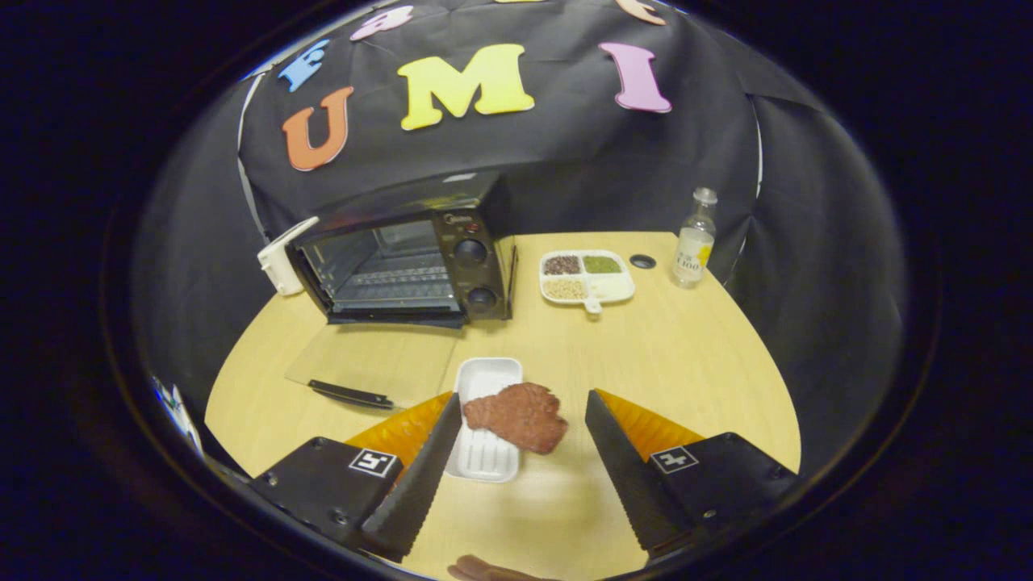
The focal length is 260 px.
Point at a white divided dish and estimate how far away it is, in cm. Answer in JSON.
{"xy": [608, 287], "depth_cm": 40.9}
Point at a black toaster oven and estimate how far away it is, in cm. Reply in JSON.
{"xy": [403, 259], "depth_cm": 48.4}
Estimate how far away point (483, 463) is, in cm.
19.4
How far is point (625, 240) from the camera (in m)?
0.594
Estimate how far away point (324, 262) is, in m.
0.352
